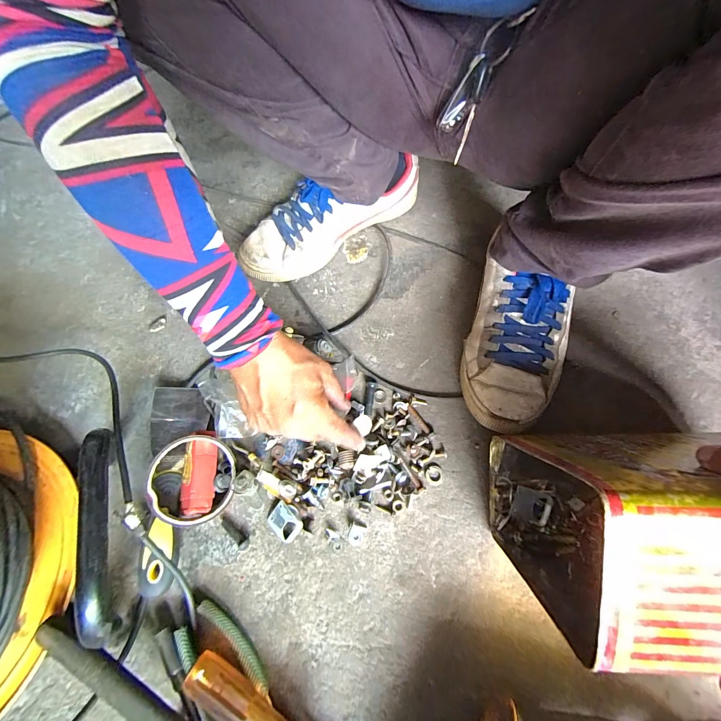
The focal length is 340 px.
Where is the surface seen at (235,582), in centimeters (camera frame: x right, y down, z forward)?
(-12.3, 21.9, 33.3)

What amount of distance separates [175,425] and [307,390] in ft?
0.637

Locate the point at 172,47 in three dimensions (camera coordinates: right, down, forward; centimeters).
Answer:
(-13.3, -22.0, 23.9)

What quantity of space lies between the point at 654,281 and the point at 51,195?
3.121 feet

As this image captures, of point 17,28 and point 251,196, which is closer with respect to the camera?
point 17,28

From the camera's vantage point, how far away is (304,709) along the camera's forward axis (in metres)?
0.292

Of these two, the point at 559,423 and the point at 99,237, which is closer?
the point at 559,423

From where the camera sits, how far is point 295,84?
0.297 metres

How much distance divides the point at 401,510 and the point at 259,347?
21.8 centimetres

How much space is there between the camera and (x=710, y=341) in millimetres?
415

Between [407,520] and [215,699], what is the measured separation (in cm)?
21.0

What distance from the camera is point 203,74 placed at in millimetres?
261

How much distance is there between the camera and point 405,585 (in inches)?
12.77

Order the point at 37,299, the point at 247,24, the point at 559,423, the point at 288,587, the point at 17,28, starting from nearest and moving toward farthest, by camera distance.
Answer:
the point at 17,28 → the point at 247,24 → the point at 288,587 → the point at 559,423 → the point at 37,299

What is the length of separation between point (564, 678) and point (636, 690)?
56mm

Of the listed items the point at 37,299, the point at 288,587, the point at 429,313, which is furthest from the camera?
the point at 37,299

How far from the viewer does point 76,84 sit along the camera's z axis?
0.183 m

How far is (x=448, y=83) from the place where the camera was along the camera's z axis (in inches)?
10.54

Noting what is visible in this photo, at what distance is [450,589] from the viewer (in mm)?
322

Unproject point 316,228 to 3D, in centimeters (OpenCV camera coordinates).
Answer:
(-5.7, -17.2, 44.3)

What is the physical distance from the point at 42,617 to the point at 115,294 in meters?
0.379

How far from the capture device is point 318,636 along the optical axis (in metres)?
0.312

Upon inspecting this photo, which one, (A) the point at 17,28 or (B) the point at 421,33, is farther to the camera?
(B) the point at 421,33
